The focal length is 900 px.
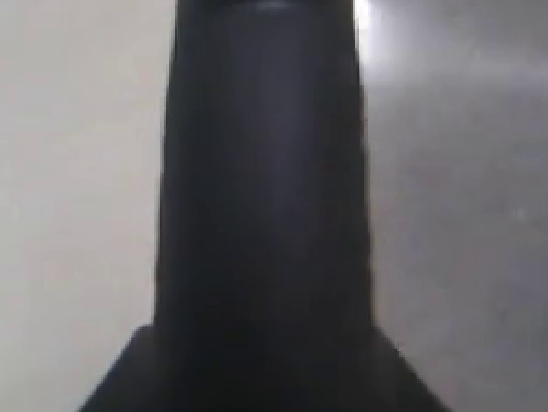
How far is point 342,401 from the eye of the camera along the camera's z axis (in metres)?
0.08

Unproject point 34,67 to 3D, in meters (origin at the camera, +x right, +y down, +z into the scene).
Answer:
(-0.139, -0.080, 0.517)

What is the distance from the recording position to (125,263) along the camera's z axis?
14.67 inches

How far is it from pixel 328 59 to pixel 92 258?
1.054 feet

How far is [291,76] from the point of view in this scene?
0.08 m

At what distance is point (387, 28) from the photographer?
27.5 cm

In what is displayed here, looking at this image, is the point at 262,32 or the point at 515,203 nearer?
the point at 262,32

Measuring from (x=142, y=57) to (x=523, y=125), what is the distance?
22.7cm

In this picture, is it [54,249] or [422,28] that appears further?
[54,249]

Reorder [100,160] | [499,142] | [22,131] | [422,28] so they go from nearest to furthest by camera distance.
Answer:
[499,142] < [422,28] < [100,160] < [22,131]

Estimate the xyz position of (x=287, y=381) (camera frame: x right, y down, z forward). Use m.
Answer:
(0.001, 0.015, 0.080)

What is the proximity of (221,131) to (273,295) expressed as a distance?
16mm

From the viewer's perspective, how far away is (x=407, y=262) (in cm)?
24.7

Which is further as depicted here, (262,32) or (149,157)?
(149,157)

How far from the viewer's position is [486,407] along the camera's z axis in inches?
8.46

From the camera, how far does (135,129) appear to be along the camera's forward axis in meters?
0.40

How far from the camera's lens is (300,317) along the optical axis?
80 millimetres

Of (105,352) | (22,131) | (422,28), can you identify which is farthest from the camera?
(22,131)

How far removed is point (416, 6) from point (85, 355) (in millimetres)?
199

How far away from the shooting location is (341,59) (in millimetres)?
88

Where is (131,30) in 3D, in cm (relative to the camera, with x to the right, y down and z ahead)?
(-7.0, -8.6, 43.7)

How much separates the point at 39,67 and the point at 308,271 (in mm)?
459

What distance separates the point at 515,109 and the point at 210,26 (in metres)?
0.17
